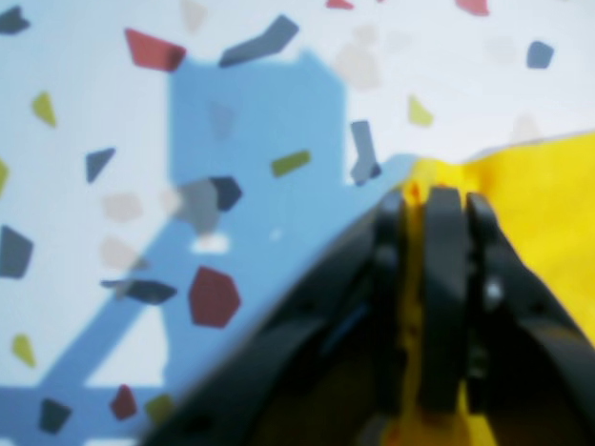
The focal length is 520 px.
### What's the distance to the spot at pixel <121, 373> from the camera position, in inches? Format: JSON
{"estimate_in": 5.4}

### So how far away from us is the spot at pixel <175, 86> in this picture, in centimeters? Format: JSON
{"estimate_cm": 13.5}

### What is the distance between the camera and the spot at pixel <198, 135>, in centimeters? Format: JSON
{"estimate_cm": 13.3}

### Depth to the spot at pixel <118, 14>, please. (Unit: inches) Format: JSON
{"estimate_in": 5.5}

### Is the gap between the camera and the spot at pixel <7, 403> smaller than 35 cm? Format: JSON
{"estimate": true}

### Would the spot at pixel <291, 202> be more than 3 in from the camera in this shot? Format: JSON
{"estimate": true}

